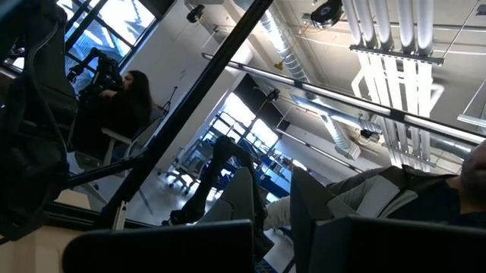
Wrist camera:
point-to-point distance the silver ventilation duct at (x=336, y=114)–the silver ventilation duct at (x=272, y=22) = 184.7 cm.
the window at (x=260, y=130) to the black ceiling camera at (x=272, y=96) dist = 78.0 cm.
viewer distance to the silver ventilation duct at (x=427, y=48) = 180.4 cm.
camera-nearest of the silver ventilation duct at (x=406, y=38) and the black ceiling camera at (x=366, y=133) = The silver ventilation duct.
